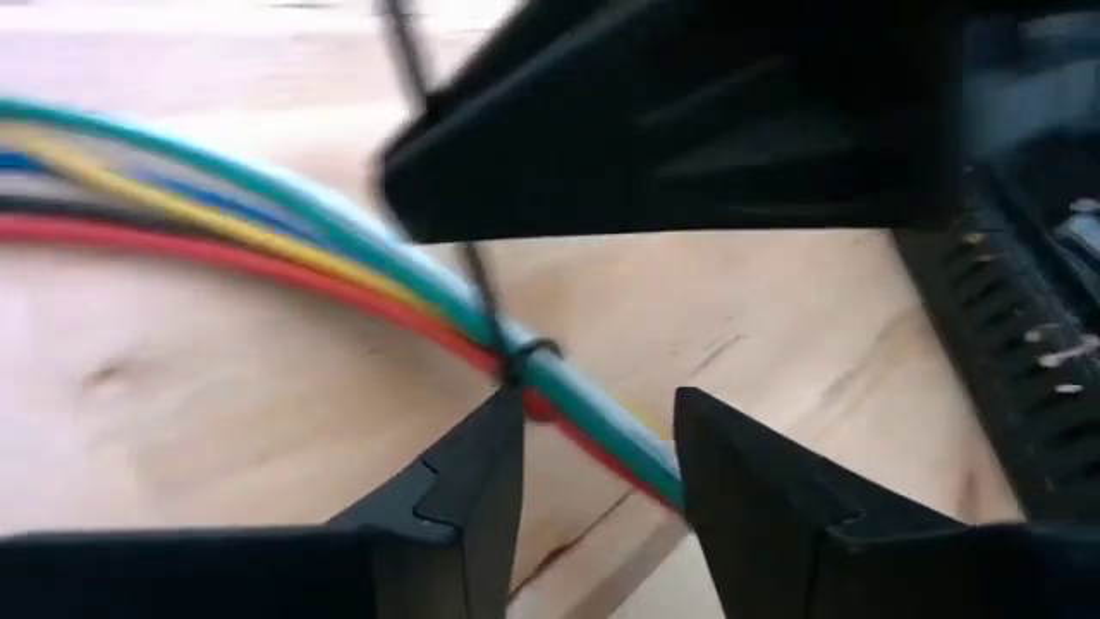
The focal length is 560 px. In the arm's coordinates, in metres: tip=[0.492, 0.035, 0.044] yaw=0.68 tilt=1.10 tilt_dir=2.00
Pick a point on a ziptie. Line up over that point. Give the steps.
Ziptie: pixel (518, 360)
Where the gripper would land: (526, 485)
Gap right in the image ≈ -0.007 m
Gap up in the image ≈ 0.029 m
Image right, in the arm's axes = (cos(yaw), sin(yaw)) = (cos(0.68), sin(0.68)) = (0.778, 0.629)
Image up, in the arm's axes = (-sin(yaw), cos(yaw)) = (-0.629, 0.778)
Move = gap right × image right + gap up × image up = -0.007 × (0.778, 0.629) + 0.029 × (-0.629, 0.778) = (-0.024, 0.018) m
New position = tip + move = (0.492, 0.035) + (-0.024, 0.018) = (0.468, 0.053) m
Distance to move = √((-0.024)² + 0.018²) = 0.030 m
Lined up before the move (within 0.02 m)? 0.030 ≥ 0.02, so no
